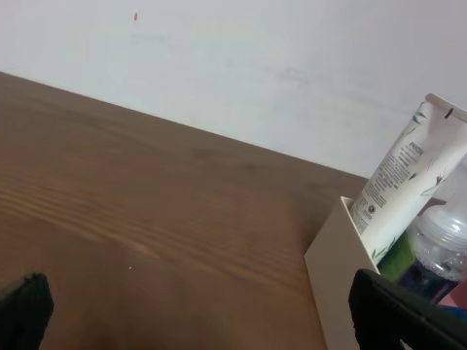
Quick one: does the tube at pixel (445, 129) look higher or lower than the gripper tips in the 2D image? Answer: higher
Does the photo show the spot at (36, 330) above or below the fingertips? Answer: below
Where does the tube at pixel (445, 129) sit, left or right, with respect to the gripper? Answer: right
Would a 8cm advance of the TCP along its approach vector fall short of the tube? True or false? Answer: true
